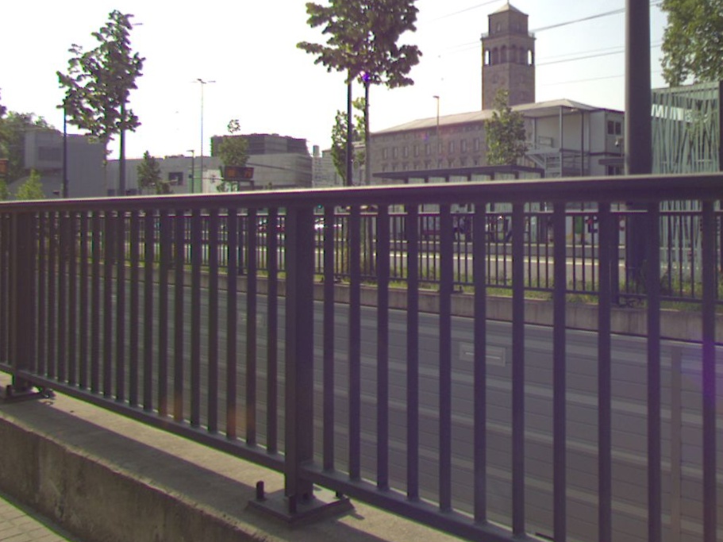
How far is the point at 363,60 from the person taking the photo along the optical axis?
12955 millimetres

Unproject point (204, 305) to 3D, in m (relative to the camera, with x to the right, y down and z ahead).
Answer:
(-2.63, 0.55, 14.31)

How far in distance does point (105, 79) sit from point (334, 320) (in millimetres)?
12435

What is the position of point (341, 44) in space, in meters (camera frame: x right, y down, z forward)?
(-0.33, -3.85, 13.78)

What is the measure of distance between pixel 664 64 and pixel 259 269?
4572cm

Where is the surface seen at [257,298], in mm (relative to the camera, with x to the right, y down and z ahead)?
(-1597, 413, 13090)

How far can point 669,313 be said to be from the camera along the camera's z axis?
732 centimetres

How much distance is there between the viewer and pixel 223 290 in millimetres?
14006

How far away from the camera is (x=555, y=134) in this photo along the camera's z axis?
2068 inches

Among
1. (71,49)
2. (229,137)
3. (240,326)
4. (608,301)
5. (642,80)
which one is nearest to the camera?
(608,301)

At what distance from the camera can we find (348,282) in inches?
499

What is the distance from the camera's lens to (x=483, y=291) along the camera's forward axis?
11088 mm

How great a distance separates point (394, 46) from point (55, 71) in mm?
11515

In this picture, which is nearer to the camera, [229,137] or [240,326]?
[240,326]

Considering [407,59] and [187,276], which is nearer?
[407,59]

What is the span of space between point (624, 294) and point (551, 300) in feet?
3.14

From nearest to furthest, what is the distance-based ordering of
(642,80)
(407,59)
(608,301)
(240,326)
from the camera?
(608,301) → (642,80) → (407,59) → (240,326)

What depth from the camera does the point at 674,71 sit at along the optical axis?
50323mm

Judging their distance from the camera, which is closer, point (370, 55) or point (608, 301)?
point (608, 301)

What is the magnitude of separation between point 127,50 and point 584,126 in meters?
36.3

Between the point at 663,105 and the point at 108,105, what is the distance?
47.0 feet

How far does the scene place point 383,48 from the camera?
12.3 meters

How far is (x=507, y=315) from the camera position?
914cm
